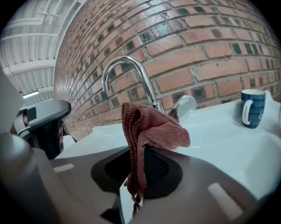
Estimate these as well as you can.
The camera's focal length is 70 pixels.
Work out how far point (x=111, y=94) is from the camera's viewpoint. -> 311 mm
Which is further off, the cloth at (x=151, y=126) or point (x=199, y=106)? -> point (x=199, y=106)
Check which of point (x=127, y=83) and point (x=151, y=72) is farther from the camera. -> point (x=127, y=83)
